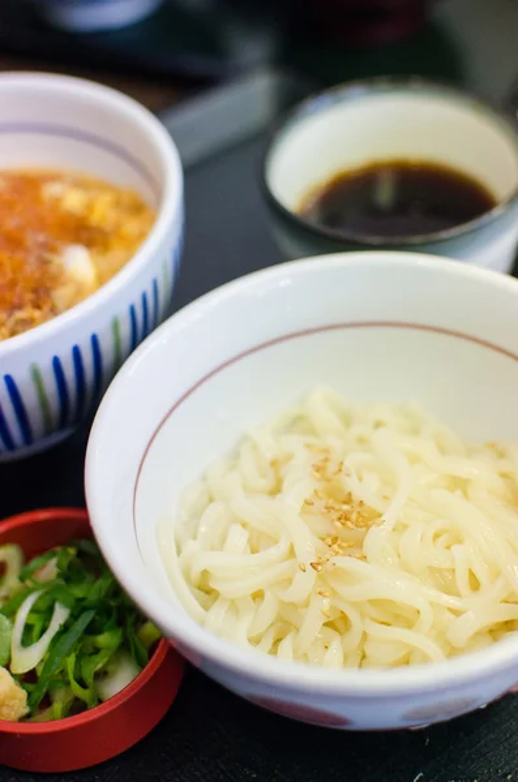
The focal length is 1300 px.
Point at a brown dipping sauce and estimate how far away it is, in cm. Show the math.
Position in the image: (396, 200)
Edge pixels: (302, 205), (492, 197)
Size in the image = √((492 - 302)² + (205 - 197)²) = 190 px
Real size ≈ 6.4 cm
Distance from the camera = focal length × real size / size in the image = 1300 × 6.4 / 190 = 43.8 cm
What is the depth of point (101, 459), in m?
0.32
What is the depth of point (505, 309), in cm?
34.2
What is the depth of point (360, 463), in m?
0.35
